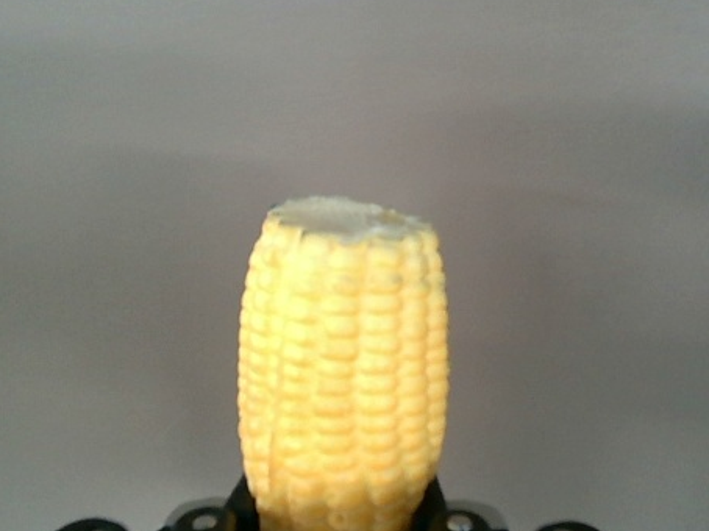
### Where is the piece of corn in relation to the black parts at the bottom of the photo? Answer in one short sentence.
The corn is between the black parts.

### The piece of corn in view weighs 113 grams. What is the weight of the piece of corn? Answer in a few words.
113 grams

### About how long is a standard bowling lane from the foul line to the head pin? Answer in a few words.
About 18 metres (60 feet)

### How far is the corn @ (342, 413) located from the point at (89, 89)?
0.183 m

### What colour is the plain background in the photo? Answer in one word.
Grey

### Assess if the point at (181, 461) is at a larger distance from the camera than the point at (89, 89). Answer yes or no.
Yes

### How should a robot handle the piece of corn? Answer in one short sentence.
Grip it firmly but gently around its sides so the kernels are not crushed.

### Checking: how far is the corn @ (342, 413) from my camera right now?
0.113 m

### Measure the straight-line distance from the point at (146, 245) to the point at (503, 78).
0.157 m

